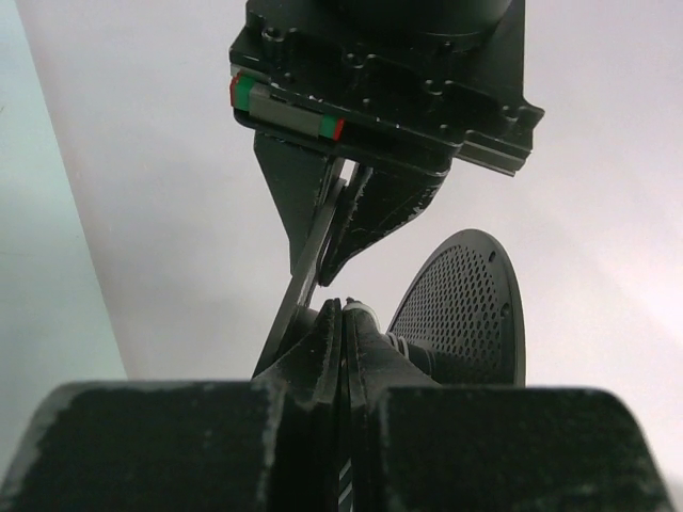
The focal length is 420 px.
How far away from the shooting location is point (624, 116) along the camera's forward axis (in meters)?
0.519

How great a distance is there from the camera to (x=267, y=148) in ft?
0.409

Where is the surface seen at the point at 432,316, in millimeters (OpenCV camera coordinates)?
(44, 30, 215)

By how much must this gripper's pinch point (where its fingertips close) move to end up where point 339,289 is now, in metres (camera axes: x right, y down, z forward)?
(-0.007, 0.021, 0.363)

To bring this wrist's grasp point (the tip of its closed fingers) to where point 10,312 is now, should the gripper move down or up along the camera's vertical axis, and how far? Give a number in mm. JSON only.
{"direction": "down", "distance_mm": 27}

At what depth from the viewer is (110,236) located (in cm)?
49.4

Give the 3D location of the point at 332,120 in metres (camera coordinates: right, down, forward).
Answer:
(-0.004, -0.037, 0.112)

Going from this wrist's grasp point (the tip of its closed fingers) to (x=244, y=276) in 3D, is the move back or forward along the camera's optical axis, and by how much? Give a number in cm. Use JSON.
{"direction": "forward", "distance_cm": 35.6}

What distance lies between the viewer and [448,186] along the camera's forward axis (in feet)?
1.696

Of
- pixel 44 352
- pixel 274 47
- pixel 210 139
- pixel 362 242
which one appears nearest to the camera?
pixel 274 47

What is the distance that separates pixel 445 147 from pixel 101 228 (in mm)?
496

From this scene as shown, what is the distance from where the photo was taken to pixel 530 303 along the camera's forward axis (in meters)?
0.526

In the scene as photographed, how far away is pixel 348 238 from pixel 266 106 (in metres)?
0.057

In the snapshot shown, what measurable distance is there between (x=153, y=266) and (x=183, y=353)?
11.1 centimetres

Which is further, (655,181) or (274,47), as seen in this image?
(655,181)

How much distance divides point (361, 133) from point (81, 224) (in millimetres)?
489

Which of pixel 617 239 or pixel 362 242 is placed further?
pixel 617 239

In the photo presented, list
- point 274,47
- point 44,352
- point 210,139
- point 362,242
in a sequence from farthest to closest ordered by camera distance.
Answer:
point 210,139 → point 44,352 → point 362,242 → point 274,47

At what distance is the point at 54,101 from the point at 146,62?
0.116 m

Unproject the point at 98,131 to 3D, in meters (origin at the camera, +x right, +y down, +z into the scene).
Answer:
(-0.295, -0.151, 0.492)

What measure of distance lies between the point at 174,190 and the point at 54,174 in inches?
4.90

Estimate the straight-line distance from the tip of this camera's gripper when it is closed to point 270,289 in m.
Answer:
0.370

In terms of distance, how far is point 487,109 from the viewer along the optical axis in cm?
10.9

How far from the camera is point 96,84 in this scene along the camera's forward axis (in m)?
0.492

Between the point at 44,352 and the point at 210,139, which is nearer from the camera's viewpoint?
the point at 44,352

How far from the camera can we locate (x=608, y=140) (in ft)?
1.706

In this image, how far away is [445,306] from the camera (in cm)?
20.4
